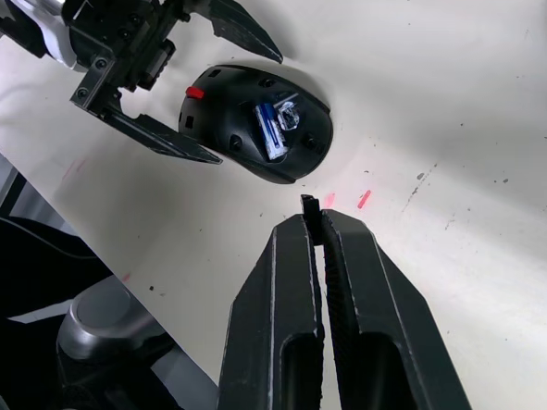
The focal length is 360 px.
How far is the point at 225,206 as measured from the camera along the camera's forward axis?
235mm

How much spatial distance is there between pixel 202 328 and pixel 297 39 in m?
0.197

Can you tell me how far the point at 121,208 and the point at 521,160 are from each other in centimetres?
25.6

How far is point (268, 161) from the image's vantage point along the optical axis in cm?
21.1

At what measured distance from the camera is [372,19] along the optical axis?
0.219m

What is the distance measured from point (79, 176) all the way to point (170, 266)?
13.0cm

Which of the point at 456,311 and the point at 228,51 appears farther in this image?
the point at 228,51

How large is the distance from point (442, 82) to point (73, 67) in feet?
0.716

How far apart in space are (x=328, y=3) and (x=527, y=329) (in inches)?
8.57

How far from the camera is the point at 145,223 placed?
0.847 feet

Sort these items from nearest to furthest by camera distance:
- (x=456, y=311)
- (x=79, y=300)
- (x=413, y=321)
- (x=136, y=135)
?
(x=413, y=321)
(x=456, y=311)
(x=136, y=135)
(x=79, y=300)

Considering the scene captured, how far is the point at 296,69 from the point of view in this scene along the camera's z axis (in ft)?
0.772

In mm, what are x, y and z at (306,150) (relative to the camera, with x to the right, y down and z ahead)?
(19, -32, 208)

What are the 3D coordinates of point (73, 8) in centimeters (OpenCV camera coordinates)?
(-10.8, -10.6, 19.2)

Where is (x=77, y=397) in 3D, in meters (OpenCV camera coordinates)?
(-0.179, 0.176, 0.328)

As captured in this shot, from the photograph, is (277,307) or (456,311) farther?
(456,311)

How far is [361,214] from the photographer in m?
0.197

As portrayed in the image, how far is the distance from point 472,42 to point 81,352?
44.3 cm

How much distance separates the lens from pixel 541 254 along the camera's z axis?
0.159 meters

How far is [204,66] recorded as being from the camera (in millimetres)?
268

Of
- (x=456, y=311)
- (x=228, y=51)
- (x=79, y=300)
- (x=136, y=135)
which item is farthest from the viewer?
(x=79, y=300)

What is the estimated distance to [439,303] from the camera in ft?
0.564

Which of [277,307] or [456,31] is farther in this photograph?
[456,31]
